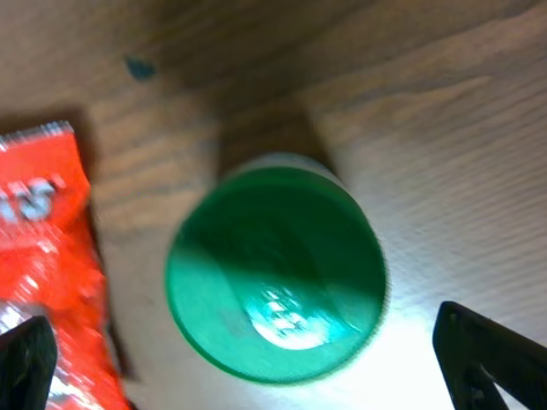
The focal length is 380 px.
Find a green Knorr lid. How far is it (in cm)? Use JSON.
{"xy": [276, 267], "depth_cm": 10.0}
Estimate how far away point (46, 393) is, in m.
0.087
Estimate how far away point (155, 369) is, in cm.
21.9
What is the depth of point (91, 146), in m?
0.198
